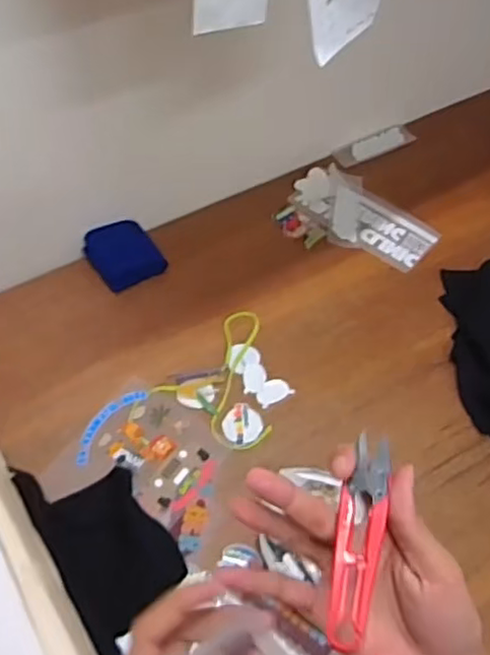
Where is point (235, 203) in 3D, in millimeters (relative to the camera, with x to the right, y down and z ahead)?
(-18, -247, 1280)

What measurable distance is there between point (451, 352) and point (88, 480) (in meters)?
0.60

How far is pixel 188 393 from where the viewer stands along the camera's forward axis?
990 millimetres

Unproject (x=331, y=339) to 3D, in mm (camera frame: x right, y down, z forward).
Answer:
(144, 20, 1067)

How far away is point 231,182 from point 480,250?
1.656 ft

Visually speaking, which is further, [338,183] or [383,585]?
[338,183]

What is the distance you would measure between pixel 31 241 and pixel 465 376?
0.75 meters

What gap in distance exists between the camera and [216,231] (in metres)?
1.21

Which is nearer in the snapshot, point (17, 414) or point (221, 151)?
point (17, 414)

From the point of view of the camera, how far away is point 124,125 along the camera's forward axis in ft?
3.60

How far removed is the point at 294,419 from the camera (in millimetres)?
974

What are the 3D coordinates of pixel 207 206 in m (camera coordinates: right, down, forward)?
(-0.074, -0.240, 1.277)

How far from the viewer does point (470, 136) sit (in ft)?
4.75

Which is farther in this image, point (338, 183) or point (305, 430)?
point (338, 183)

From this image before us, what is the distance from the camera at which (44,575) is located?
0.67 meters

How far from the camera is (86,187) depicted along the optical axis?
3.631 ft

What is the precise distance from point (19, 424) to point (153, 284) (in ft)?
1.05

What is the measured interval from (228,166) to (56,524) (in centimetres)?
76.3

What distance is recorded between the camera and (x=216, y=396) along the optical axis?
3.252 ft

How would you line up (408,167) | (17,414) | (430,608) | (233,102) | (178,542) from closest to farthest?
(430,608) < (178,542) < (17,414) < (233,102) < (408,167)

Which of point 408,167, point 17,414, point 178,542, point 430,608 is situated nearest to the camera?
point 430,608

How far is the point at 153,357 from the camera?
1.03m

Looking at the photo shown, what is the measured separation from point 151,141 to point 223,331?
0.37m
